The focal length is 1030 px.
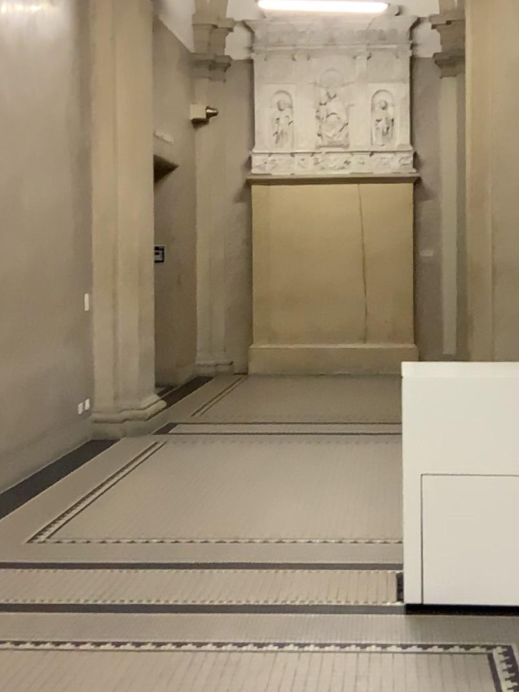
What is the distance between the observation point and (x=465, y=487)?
172 inches

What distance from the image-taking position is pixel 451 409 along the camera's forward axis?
4351 mm

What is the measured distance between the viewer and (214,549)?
5.09 m

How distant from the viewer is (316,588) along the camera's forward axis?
463cm

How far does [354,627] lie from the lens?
4.24 m

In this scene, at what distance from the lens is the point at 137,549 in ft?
16.8

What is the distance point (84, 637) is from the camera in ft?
13.8
